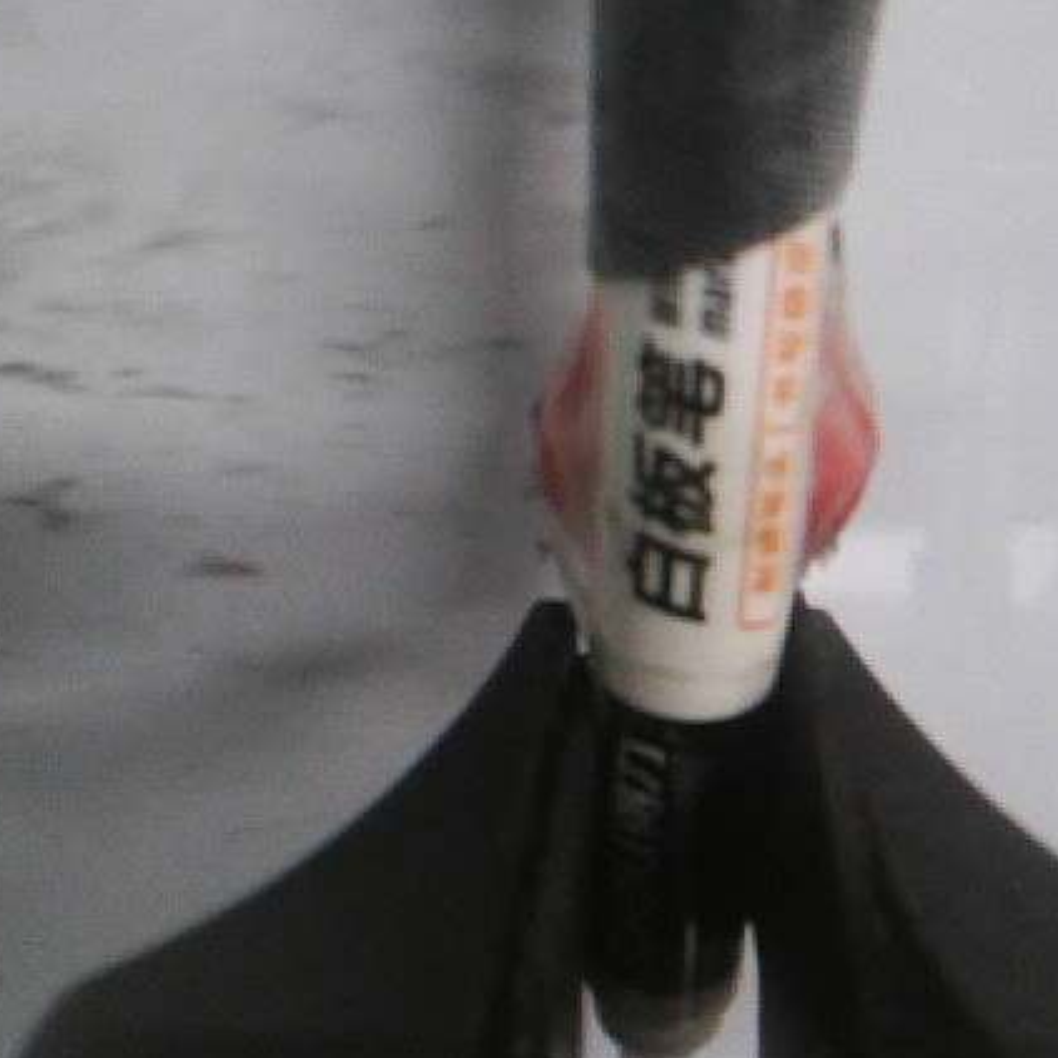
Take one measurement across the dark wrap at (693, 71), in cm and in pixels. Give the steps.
Actual size ≈ 1.7 cm
Edge pixels: (594, 70), (862, 74)
Size in the image = √((862 - 594)² + (74 - 70)²) = 268 px
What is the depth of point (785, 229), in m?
0.079
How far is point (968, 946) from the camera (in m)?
0.065
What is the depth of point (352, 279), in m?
0.126
